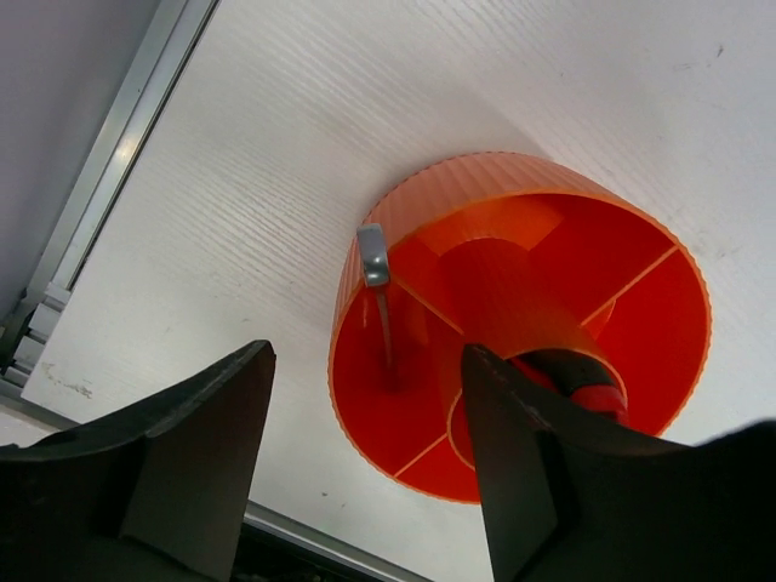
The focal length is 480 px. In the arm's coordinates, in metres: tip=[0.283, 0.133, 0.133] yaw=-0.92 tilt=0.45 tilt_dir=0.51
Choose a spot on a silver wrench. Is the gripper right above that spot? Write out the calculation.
Silver wrench: at (375, 264)
Spot straight below the gripper: (360, 239)
Offset right in the picture ~ 0.003 m
Offset up in the picture ~ 0.029 m, ignoring height (the point only appears below the landing spot because of the viewpoint)
Picture right, in the arm's axes = (cos(yaw), sin(yaw)) = (cos(-0.92), sin(-0.92)) = (0.606, -0.796)
Picture up, in the arm's axes = (-sin(yaw), cos(yaw)) = (0.796, 0.606)
Move = offset right * picture right + offset up * picture up = 0.003 * (0.606, -0.796) + 0.029 * (0.796, 0.606) = (0.025, 0.015) m
New position = tip + move = (0.283, 0.133) + (0.025, 0.015) = (0.308, 0.148) m
Length of the move = sqrt(0.025**2 + 0.015**2) = 0.029 m
Lined up (within 0.02 m)? 0.029 >= 0.02, so no
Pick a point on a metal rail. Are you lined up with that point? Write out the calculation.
Metal rail: at (109, 182)
Spot straight below the gripper: (360, 239)
Offset right in the picture ~ -0.132 m
Offset up in the picture ~ 0.029 m
Picture right, in the arm's axes = (cos(yaw), sin(yaw)) = (cos(-0.92), sin(-0.92)) = (0.606, -0.796)
Picture up, in the arm's axes = (-sin(yaw), cos(yaw)) = (0.796, 0.606)
Move = offset right * picture right + offset up * picture up = -0.132 * (0.606, -0.796) + 0.029 * (0.796, 0.606) = (-0.057, 0.123) m
New position = tip + move = (0.283, 0.133) + (-0.057, 0.123) = (0.226, 0.256) m
Length of the move = sqrt((-0.057)**2 + 0.123**2) = 0.136 m
Lined up (within 0.02 m)? 0.136 >= 0.02, so no
